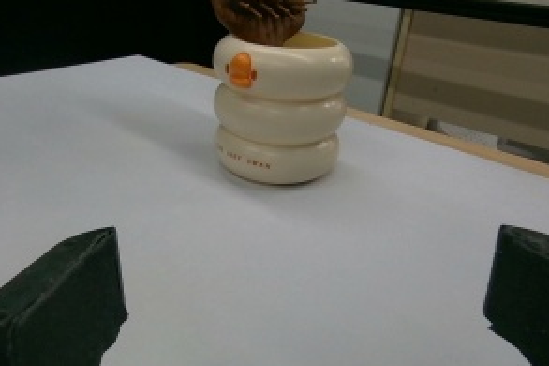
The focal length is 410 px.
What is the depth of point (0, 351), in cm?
5.8
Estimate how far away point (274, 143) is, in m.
0.294
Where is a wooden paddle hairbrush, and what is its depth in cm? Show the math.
Pixel: (263, 15)
Edge pixels: (220, 19), (304, 19)
Size in pixels = 304 - 220 = 84 px
Actual size ≈ 6.4 cm
Distance from the camera = focal length * actual size / size in pixels = 410 * 6.4 / 84 = 31.2 cm
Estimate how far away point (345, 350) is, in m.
0.189
